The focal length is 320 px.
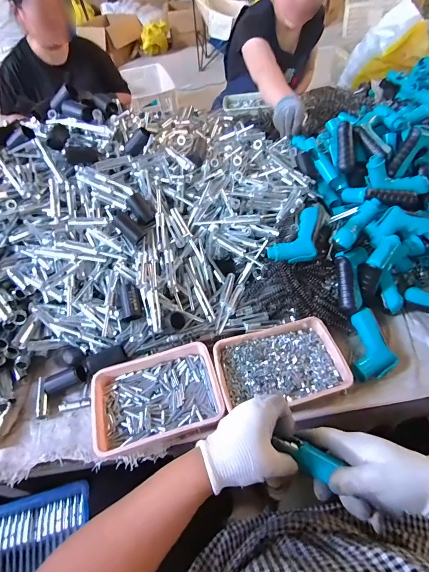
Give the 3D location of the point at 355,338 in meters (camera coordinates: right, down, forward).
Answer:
(0.259, 0.097, 0.581)

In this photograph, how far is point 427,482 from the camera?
32.7 centimetres

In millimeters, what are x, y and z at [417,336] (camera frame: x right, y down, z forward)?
(366, 91, 571)

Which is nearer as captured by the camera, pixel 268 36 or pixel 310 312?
pixel 310 312

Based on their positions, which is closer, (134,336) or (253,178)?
(134,336)

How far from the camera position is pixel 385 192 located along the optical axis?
0.63 meters

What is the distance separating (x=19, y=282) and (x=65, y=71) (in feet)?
3.99

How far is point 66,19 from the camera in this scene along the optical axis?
49.68 inches

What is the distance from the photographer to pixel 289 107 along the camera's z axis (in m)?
0.81

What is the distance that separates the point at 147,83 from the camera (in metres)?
2.33

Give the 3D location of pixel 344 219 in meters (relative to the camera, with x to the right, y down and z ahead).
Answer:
(0.280, -0.143, 0.681)

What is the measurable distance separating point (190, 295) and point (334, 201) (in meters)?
0.39

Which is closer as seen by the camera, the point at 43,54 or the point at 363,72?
the point at 43,54

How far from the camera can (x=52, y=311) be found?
604 mm

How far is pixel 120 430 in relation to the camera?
1.618 feet

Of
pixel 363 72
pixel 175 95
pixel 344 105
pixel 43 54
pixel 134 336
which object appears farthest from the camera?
pixel 175 95

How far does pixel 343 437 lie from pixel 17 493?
61.3 cm

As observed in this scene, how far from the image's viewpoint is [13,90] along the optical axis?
1341 millimetres

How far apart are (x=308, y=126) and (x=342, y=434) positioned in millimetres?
949

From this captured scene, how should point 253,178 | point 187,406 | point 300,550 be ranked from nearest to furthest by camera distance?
point 300,550 < point 187,406 < point 253,178

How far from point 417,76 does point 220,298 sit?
115.6 centimetres

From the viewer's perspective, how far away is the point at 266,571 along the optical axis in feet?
1.00

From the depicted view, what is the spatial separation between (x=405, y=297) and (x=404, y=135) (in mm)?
379
